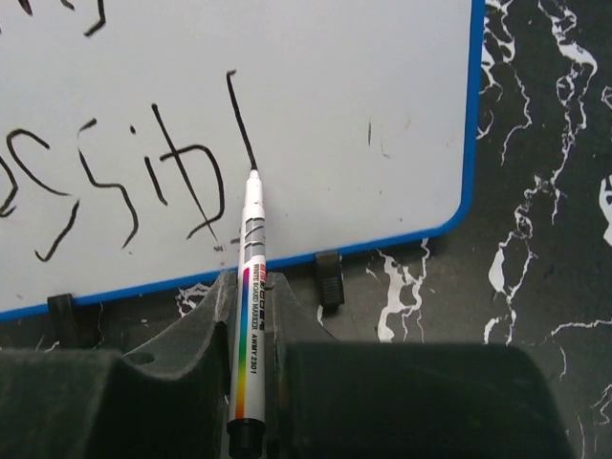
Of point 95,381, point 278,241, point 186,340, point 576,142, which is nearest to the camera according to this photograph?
point 95,381

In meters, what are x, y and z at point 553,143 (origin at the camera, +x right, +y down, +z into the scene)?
(0.161, -0.056, 0.284)

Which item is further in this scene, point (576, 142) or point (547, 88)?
point (547, 88)

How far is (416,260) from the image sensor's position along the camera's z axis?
253 mm

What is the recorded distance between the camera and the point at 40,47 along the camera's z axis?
164 mm

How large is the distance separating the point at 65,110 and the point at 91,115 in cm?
1.1

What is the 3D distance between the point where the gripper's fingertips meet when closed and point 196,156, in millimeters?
78

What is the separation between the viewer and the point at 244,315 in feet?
0.39

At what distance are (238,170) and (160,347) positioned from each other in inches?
5.23

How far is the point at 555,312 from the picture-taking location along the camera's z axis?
0.24m

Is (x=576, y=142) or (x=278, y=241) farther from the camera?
(x=576, y=142)

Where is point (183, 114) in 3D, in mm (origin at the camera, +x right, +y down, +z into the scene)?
(-56, -52, 184)

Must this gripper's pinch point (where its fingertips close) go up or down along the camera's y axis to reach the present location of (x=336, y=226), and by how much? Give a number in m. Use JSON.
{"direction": "up", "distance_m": 0.021}

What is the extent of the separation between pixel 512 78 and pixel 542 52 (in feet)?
0.12

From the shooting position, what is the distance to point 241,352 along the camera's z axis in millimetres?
108

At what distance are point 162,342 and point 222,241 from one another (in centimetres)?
13.9

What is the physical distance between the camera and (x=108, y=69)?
0.17 metres

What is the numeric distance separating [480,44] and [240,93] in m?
0.10

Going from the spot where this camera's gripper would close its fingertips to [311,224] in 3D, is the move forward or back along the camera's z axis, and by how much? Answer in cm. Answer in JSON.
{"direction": "forward", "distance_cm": 7.0}

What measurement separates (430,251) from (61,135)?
8.21 inches

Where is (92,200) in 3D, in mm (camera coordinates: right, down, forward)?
(-107, -15, 198)

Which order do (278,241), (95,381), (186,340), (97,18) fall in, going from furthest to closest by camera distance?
(278,241) → (97,18) → (186,340) → (95,381)

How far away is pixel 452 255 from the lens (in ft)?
0.83

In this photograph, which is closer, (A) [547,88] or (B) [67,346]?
(B) [67,346]

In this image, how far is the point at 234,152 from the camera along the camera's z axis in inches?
7.70

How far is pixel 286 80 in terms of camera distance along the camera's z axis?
18.2 centimetres

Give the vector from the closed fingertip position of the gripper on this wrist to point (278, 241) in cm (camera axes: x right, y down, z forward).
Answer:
(0.5, -1.3, 7.3)
